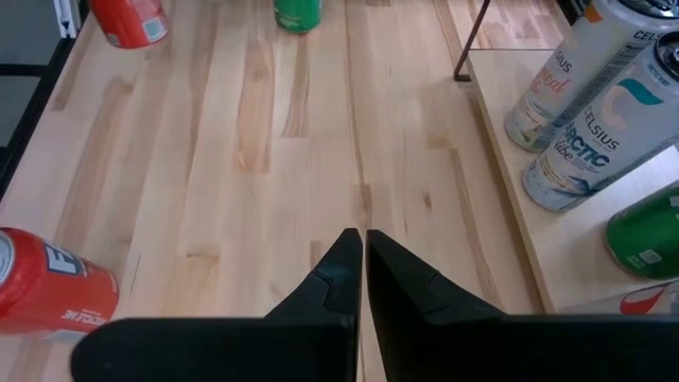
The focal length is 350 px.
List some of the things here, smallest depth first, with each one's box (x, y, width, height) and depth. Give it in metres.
white Celsius can: [563, 281, 116, 34]; 0.189 m
white Celsius can: [523, 32, 156, 179]; 0.218 m
red soda can: [0, 228, 119, 112]; 0.229 m
white Celsius can: [505, 0, 174, 152]; 0.240 m
green soda can: [606, 181, 73, 98]; 0.270 m
wooden shelf board: [468, 50, 211, 262]; 0.302 m

